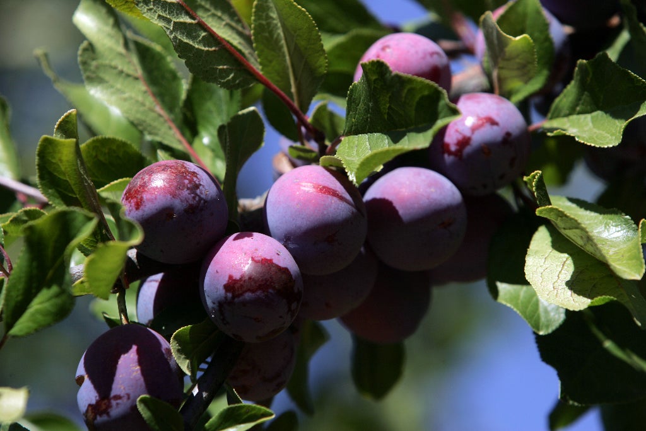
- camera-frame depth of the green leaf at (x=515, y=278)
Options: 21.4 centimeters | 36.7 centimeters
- 36.7 centimeters
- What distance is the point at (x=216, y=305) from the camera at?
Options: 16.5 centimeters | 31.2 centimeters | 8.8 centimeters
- 31.2 centimeters
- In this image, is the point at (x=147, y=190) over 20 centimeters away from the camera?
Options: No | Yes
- Yes
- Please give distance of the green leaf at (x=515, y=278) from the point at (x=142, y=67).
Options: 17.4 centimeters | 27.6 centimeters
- 17.4 centimeters
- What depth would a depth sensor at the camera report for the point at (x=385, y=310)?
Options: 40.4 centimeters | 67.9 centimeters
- 40.4 centimeters
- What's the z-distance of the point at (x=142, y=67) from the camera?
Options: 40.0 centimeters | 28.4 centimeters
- 40.0 centimeters
